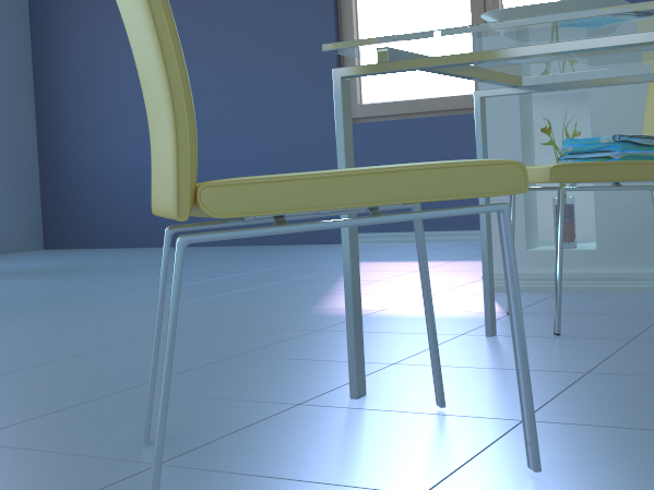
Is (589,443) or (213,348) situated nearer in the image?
(589,443)

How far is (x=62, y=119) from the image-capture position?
6.86 m

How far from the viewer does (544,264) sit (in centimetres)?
291

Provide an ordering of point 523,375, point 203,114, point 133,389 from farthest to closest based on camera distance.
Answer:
1. point 203,114
2. point 133,389
3. point 523,375

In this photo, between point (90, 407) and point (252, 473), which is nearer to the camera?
point (252, 473)

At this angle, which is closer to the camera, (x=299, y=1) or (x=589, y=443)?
(x=589, y=443)

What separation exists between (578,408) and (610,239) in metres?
1.43

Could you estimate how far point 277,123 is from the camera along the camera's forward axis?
19.5 ft

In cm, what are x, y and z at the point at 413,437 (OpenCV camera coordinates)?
(12, 27, 137)

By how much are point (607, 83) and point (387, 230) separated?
12.0ft

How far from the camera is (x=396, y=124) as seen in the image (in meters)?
5.55

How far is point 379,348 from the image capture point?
211 cm

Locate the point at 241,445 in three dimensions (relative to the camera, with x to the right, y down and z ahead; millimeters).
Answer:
(-119, 283, 1382)

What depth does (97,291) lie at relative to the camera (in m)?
3.73

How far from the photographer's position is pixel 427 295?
1.49 m

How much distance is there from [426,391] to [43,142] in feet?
19.1

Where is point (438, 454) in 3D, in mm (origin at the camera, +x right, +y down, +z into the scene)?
(147, 275, 1276)

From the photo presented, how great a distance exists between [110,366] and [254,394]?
0.50 meters

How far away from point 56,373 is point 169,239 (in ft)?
2.53

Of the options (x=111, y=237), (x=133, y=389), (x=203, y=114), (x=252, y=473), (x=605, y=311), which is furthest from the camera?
(x=111, y=237)

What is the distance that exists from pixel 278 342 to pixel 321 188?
122cm

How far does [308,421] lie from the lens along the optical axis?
150 centimetres

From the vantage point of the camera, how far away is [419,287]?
324 centimetres
